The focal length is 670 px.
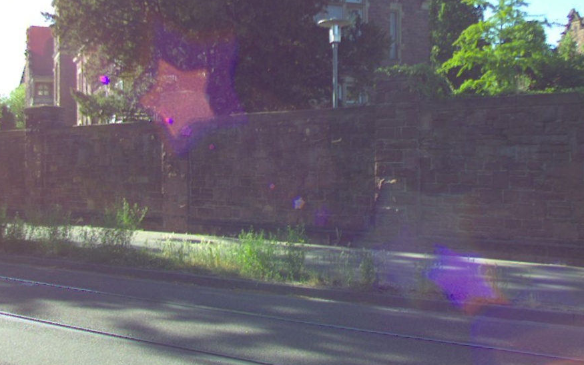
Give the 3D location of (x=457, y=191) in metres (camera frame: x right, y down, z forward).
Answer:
(2.44, 0.13, 10.20)

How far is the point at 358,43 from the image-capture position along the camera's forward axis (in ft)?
64.1

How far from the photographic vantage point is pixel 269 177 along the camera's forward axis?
1209 cm

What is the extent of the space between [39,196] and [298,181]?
7401 millimetres

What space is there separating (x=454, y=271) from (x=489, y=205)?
157cm

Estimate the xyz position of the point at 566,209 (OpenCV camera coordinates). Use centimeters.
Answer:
(369, 35, 940)

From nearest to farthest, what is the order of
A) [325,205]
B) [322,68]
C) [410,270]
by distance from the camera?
[410,270], [325,205], [322,68]

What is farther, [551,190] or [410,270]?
[551,190]

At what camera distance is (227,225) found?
41.4ft

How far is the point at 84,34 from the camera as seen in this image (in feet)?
59.5

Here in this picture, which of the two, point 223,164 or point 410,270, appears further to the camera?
point 223,164

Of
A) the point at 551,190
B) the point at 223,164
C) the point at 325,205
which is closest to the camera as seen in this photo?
the point at 551,190

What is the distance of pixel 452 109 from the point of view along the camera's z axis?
1017cm

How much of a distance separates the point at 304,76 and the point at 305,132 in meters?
8.07

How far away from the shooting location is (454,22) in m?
63.4

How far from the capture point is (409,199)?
1052cm

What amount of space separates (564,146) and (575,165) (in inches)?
10.9

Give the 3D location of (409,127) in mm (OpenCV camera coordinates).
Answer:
(1800, -834, 10477)

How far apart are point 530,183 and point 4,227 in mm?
8447

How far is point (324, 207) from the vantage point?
11.4 metres

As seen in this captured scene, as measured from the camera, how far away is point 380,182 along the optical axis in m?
10.8

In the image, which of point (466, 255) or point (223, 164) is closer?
point (466, 255)

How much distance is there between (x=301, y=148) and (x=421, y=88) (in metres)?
2.39
